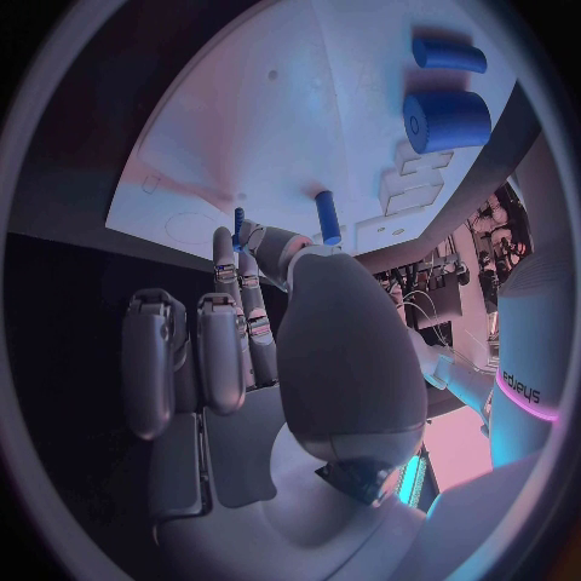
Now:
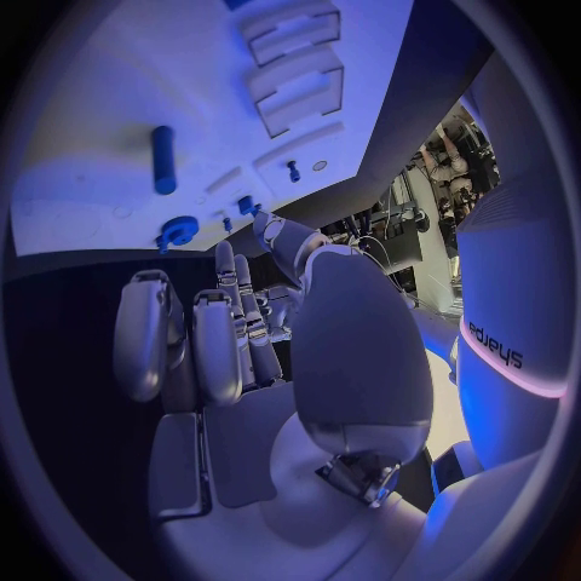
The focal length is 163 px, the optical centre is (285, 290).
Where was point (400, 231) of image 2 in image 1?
[441, 284]
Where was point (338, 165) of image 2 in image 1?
[409, 232]
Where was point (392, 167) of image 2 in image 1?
[445, 231]
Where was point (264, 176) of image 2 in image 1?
[358, 233]
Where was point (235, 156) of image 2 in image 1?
[348, 218]
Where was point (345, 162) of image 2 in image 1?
[414, 231]
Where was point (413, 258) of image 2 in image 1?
[452, 312]
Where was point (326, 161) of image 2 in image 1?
[403, 229]
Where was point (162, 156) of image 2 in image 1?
[331, 216]
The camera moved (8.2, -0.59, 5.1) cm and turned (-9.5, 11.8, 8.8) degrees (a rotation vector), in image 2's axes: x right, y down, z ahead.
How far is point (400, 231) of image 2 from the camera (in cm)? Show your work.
Match in image 1: (441, 284)
Lens distortion: too large to triangulate
Estimated depth ≈ 127.9 cm
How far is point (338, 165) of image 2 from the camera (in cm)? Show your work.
Match in image 1: (409, 232)
Lens distortion: too large to triangulate
Estimated depth ≈ 22.7 cm
